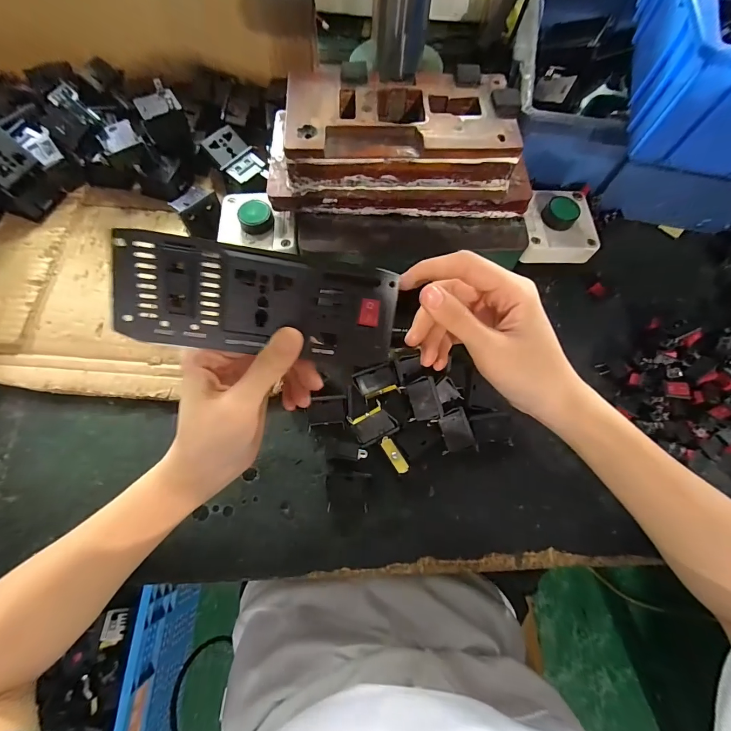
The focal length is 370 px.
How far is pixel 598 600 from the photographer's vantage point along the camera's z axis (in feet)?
3.00

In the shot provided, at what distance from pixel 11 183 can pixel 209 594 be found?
36.41 inches

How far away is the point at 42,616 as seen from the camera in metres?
0.22

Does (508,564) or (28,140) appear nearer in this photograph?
(508,564)

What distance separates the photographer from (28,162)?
13.41 inches

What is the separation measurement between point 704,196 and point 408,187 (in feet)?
1.00

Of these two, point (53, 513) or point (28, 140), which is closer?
point (53, 513)

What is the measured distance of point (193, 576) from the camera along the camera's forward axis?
10.49 inches

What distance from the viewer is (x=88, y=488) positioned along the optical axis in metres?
0.28

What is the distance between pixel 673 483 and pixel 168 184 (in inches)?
19.18

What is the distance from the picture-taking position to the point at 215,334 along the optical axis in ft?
0.66

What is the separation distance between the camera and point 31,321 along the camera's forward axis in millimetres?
327

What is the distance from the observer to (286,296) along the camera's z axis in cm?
19.3

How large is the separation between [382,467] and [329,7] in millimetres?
569

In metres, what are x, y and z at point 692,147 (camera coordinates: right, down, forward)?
(0.243, -0.162, 0.272)

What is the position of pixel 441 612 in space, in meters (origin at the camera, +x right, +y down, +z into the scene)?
(0.072, 0.234, 0.347)

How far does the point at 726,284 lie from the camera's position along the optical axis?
360mm

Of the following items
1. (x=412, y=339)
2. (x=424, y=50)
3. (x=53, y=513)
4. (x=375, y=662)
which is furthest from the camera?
(x=424, y=50)

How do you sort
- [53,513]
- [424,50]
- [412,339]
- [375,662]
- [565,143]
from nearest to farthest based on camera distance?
[412,339] < [53,513] < [375,662] < [565,143] < [424,50]

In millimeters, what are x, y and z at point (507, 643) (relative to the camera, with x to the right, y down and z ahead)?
(143, 278, 367)

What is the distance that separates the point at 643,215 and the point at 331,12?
458 mm

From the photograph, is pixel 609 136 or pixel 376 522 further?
pixel 609 136

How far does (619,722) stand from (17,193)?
1.35m
